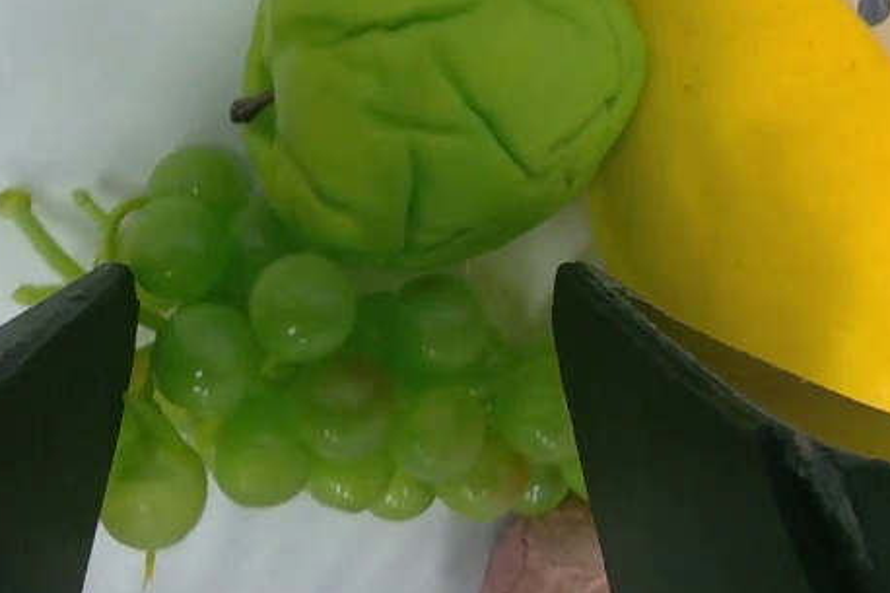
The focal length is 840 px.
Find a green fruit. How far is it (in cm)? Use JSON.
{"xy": [438, 65], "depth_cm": 12.3}
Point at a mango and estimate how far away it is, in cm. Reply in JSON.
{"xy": [797, 201], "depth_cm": 13.8}
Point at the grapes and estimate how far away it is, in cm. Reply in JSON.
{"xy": [381, 418], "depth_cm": 14.1}
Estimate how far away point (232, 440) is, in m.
0.14
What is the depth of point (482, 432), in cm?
14.8
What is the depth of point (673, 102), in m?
0.15
